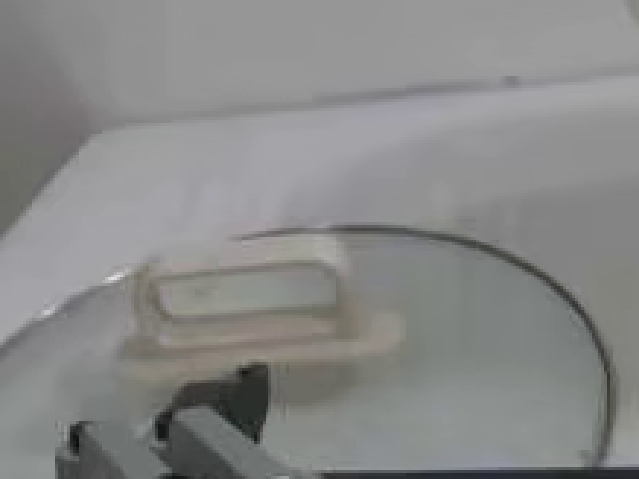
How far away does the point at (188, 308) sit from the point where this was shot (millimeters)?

389

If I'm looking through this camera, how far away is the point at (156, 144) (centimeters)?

71

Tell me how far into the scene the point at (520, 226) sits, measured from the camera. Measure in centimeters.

51

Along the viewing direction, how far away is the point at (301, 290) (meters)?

0.40

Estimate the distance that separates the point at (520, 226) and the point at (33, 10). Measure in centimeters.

42

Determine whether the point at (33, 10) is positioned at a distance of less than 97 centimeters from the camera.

yes

